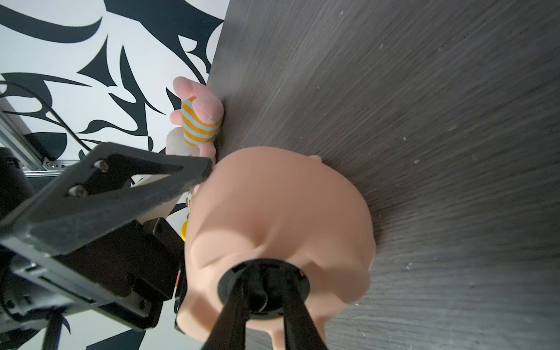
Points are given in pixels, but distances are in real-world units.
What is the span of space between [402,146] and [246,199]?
0.099 meters

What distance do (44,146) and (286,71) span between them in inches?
28.07

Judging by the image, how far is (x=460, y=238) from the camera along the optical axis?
0.100m

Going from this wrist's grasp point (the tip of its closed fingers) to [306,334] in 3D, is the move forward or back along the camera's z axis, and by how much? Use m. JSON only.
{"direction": "back", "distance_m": 0.033}

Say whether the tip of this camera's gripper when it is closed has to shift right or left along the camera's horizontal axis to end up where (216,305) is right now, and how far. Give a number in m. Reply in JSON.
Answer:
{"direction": "left", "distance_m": 0.028}

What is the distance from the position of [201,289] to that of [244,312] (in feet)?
0.091

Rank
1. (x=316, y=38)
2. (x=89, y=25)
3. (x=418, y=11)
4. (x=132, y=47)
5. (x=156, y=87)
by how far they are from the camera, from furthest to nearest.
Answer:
(x=156, y=87), (x=132, y=47), (x=89, y=25), (x=316, y=38), (x=418, y=11)

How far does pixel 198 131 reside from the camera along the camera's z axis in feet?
1.138

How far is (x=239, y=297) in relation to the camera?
80mm

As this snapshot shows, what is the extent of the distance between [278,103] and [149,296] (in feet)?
0.684

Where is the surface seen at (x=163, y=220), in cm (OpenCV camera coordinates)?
(-9.4, 3.6, 17.2)

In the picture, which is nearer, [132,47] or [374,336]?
[374,336]

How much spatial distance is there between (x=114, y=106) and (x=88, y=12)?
20.7 cm

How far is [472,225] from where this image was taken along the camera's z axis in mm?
96

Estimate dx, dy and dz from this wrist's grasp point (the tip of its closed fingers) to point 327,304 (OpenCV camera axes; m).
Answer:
(0.029, 0.011, 0.006)

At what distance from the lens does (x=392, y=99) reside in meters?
0.123

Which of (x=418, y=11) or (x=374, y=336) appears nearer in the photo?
(x=418, y=11)

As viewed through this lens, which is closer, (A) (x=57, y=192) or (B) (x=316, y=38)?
(A) (x=57, y=192)

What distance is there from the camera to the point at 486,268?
93 mm

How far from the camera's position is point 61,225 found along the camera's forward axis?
0.084m

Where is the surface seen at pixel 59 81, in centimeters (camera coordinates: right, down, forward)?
(-43.4, -18.2, 40.0)

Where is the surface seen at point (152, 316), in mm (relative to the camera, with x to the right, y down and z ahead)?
(-92, 102, 153)

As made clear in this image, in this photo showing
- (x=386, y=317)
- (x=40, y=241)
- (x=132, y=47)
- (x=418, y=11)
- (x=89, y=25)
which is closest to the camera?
(x=40, y=241)

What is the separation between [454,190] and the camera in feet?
0.329

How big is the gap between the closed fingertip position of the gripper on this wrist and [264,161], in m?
0.059

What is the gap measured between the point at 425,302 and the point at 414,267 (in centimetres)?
1.8

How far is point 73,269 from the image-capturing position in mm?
98
